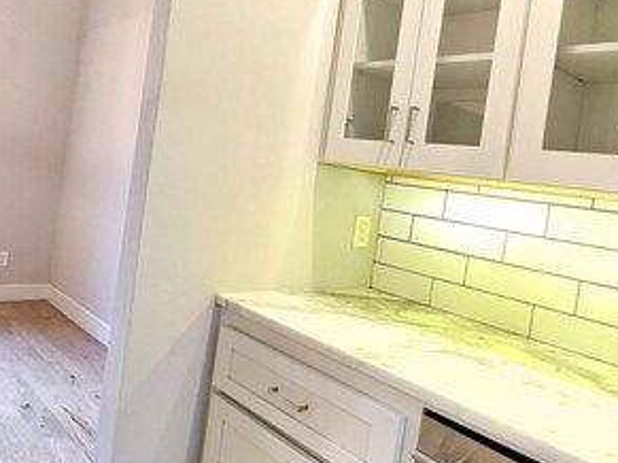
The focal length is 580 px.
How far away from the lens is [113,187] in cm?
421

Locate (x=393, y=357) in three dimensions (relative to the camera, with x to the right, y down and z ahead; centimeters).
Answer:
(18, 27, 122)

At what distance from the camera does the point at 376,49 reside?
1.68 m

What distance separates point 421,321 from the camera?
1602 millimetres

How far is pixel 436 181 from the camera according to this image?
1.79 m

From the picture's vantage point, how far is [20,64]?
4.89m

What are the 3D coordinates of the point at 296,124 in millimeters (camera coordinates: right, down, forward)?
(-25, -323, 1782)

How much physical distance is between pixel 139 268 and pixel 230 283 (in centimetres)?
26

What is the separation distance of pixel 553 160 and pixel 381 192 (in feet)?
2.88

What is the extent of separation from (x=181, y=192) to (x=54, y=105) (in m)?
3.90

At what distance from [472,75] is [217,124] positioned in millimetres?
700

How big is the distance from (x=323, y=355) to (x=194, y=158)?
0.65 metres

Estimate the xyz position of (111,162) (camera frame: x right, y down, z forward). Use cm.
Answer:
(-129, -47, 428)

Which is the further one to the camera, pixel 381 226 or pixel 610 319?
pixel 381 226

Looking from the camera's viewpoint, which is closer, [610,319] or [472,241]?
[610,319]

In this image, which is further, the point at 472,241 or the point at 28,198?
the point at 28,198

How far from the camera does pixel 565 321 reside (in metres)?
1.43

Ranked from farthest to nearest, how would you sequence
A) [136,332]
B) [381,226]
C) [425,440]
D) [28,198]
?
[28,198] → [381,226] → [136,332] → [425,440]

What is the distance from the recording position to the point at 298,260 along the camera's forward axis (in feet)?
6.11

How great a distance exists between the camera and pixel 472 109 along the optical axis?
138 centimetres

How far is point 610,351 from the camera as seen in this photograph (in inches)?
52.1

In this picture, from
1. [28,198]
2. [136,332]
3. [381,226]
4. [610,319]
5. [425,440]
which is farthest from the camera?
[28,198]

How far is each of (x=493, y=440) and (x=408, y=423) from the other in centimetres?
19
